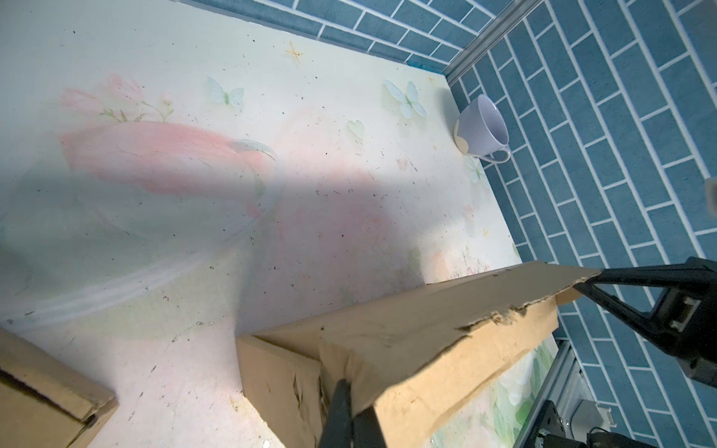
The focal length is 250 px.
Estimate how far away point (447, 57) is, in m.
0.658
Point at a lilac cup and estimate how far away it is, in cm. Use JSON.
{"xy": [483, 128], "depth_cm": 52.3}
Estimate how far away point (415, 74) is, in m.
0.578
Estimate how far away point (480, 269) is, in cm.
51.1
